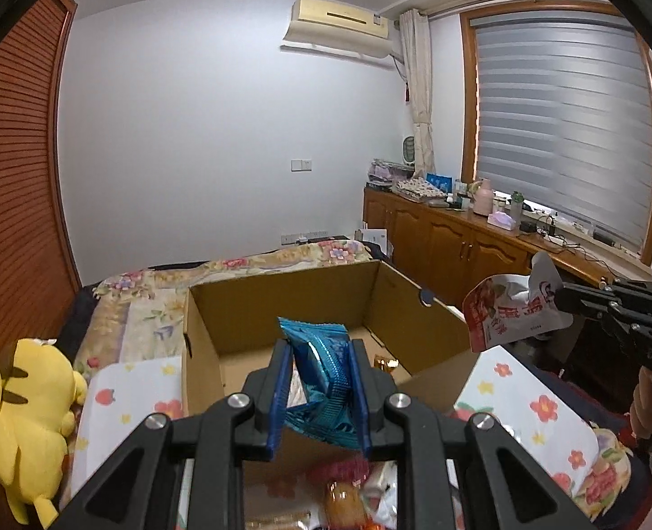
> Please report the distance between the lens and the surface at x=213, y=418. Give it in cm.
6.8
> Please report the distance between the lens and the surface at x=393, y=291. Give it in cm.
42.3
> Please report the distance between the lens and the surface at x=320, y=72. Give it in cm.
183.2
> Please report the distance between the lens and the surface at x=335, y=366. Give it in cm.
10.7
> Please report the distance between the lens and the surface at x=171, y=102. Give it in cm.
147.7
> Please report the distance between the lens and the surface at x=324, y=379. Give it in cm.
10.2
